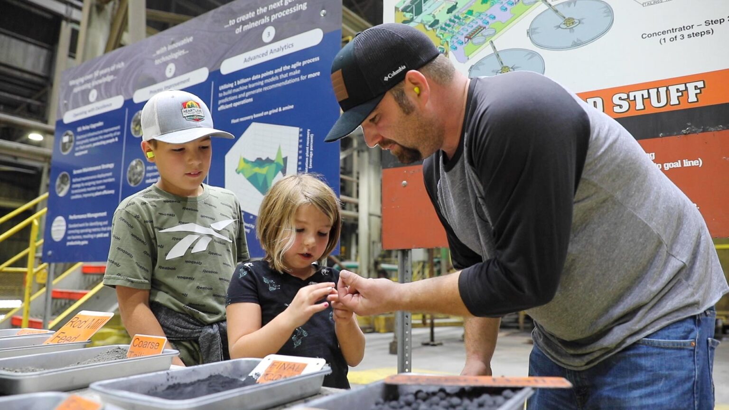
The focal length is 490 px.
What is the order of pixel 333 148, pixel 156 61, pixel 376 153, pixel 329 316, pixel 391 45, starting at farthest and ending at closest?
1. pixel 376 153
2. pixel 156 61
3. pixel 333 148
4. pixel 329 316
5. pixel 391 45

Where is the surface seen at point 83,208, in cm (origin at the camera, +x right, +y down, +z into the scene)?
(-187, 2, 327)

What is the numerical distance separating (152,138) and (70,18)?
9.39 metres

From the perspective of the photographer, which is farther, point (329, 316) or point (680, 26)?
point (680, 26)

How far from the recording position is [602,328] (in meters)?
0.93

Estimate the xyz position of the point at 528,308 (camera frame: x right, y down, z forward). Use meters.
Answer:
(0.30, 0.19, 0.89)

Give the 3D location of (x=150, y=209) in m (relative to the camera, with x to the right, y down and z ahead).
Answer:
(-0.61, 0.01, 1.40)

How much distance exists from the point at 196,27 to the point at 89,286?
3.27m

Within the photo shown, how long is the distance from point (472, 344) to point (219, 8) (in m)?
2.36

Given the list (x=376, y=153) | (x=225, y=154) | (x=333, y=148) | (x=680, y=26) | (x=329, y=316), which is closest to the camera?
(x=329, y=316)

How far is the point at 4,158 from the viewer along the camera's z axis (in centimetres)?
789

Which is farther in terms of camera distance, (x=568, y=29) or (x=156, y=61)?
(x=156, y=61)

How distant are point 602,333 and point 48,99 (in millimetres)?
11049

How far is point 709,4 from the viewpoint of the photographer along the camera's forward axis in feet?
4.91

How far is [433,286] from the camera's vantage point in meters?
0.86

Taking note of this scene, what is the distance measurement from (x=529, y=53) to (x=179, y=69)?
204 centimetres

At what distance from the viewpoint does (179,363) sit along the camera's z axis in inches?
47.1

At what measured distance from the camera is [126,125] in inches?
124

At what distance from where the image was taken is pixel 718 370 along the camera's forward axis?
4684mm

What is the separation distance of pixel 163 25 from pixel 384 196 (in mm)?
9402

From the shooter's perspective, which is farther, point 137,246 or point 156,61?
point 156,61

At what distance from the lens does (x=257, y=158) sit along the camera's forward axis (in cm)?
242

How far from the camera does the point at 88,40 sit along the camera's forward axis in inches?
183
